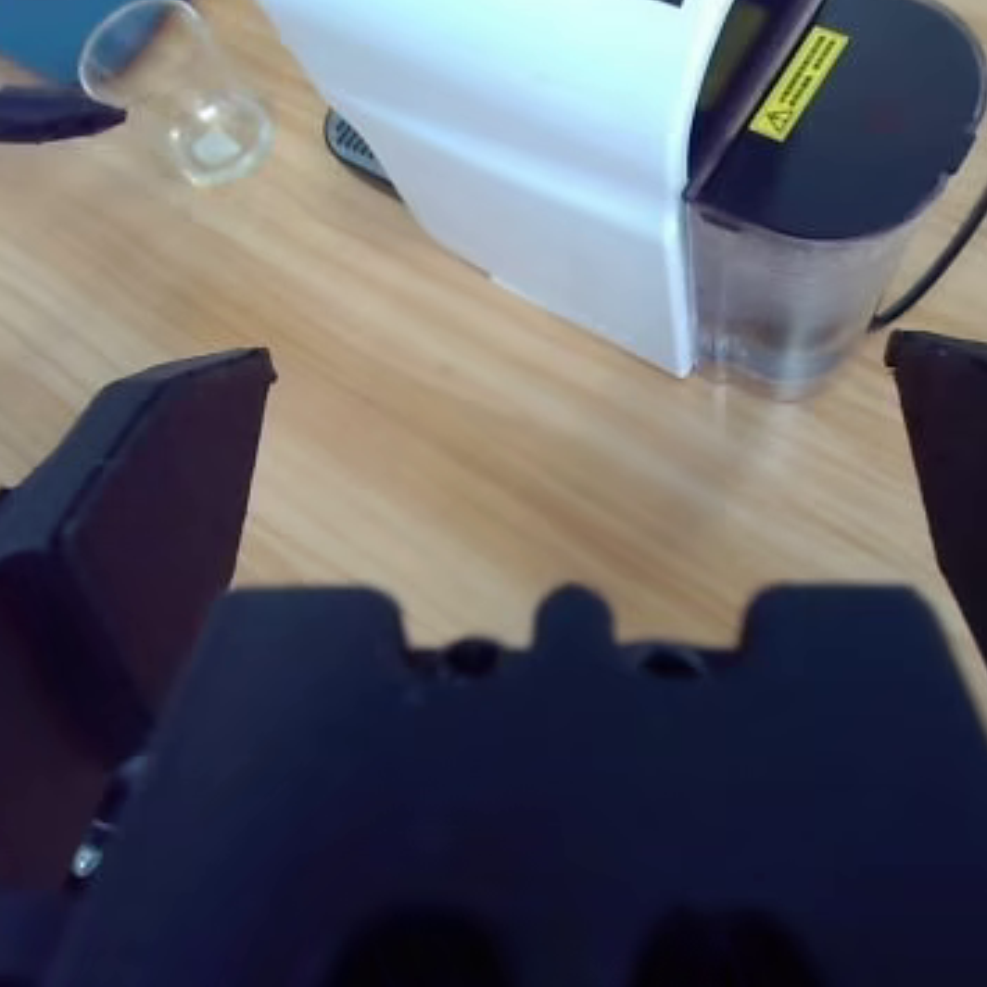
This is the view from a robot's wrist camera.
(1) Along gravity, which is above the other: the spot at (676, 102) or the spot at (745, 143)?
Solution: spot at (676, 102)
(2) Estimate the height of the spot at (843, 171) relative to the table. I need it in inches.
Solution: 6.6
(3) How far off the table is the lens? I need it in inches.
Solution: 15.7
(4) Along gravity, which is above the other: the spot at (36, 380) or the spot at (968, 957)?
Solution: spot at (968, 957)
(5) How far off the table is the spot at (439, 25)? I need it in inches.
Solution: 7.5
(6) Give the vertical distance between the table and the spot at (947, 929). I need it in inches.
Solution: 13.8
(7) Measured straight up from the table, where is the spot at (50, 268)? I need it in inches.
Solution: 0.0
